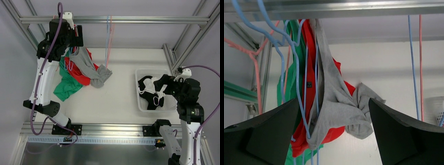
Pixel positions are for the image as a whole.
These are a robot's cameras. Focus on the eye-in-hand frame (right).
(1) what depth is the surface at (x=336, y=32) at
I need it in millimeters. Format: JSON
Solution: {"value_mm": 621}
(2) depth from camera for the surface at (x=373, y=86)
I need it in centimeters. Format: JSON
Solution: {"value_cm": 59.6}
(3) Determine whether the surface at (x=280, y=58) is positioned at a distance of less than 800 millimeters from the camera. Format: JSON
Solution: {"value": true}
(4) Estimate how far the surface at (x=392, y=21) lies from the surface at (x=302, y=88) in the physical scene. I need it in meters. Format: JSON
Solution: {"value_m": 0.495}
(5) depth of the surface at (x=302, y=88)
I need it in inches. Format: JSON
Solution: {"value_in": 13.0}
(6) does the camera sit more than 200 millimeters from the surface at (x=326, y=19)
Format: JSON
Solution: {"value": true}
